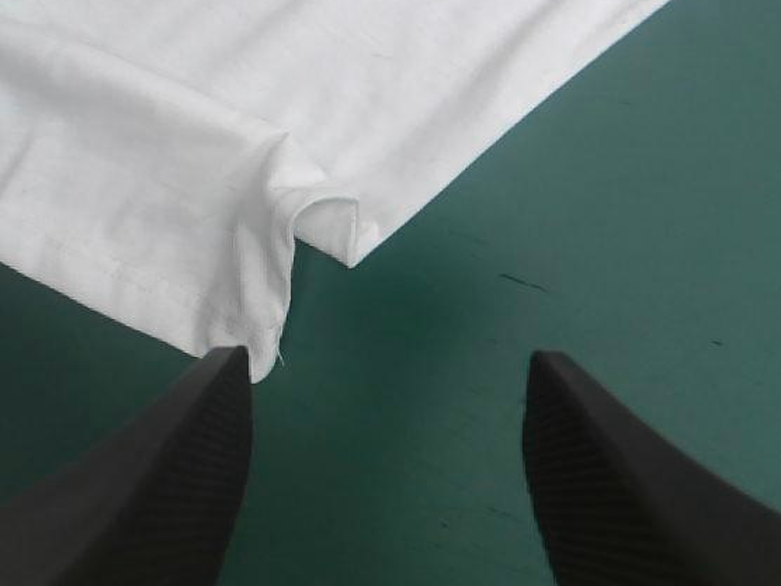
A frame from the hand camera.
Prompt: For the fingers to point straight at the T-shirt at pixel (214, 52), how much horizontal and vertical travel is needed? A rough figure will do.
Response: 7 cm left, then 4 cm up

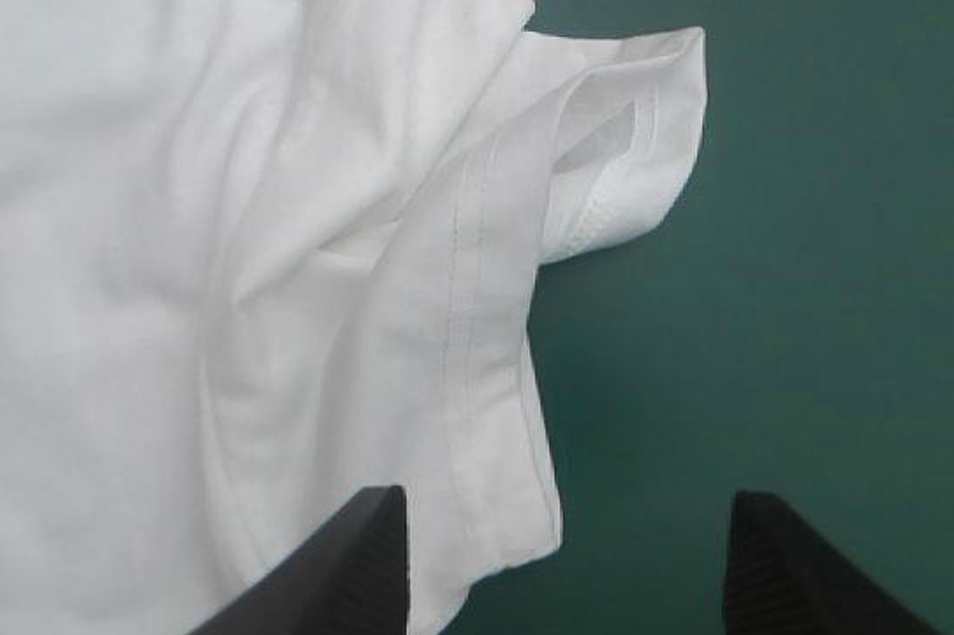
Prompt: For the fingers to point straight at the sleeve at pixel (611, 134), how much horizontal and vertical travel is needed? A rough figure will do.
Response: 1 cm right, then 4 cm up

